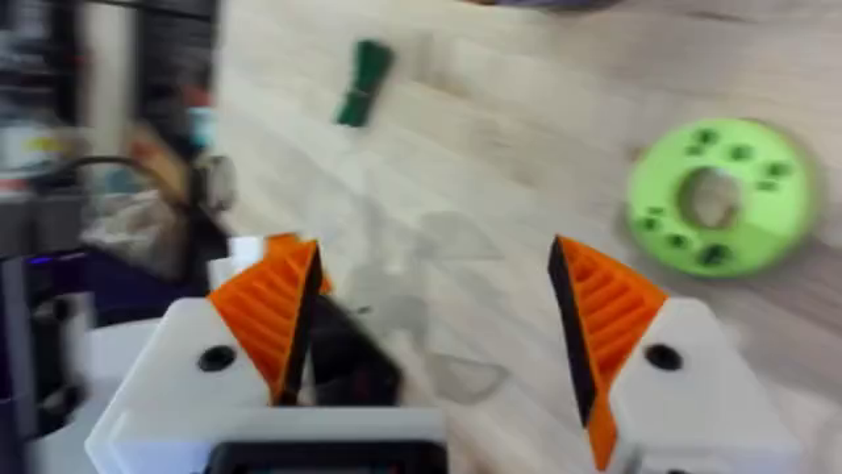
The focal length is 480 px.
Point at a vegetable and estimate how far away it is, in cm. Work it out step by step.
Pixel: (361, 80)
Endpoints: (353, 126), (377, 43)
Size in the image = sqrt((377 - 353)**2 + (126 - 43)**2) = 86 px
True size ~ 9.1 cm
Distance from the camera = focal length * true size / size in the image = 480 * 9.1 / 86 = 50.8 cm
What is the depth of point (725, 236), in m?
0.262
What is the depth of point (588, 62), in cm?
33.2
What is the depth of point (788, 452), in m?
0.091
